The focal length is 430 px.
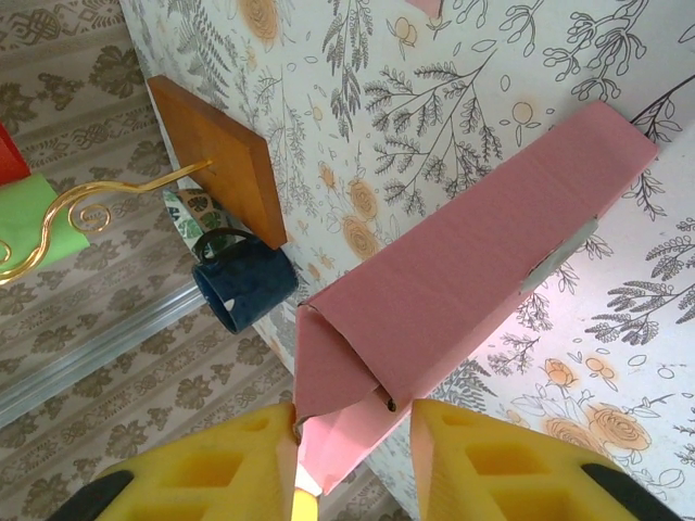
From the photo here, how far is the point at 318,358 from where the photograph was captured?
8.7cm

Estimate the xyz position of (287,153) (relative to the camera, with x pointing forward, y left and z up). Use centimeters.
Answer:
(34.4, 5.2, 8.7)

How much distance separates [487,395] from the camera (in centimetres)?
30.4

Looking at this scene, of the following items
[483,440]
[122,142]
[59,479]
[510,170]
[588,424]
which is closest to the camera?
[483,440]

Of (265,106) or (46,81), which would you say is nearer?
(265,106)

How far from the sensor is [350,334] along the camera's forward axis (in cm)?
8.7

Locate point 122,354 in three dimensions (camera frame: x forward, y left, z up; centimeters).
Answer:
(84.2, 45.7, -18.9)

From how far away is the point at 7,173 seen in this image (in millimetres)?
396

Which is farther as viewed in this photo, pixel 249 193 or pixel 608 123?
pixel 249 193

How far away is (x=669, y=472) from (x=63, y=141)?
26.28 inches

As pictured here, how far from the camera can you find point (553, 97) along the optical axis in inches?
6.25

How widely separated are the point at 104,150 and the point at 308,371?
0.617 meters

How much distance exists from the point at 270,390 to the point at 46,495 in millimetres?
399

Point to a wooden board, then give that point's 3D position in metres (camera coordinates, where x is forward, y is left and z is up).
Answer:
[218,152], at (0.410, 0.128, 0.105)

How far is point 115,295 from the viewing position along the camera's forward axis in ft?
2.580

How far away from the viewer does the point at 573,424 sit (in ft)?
0.812

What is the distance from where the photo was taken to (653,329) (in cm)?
17.7

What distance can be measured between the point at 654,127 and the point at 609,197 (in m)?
0.038
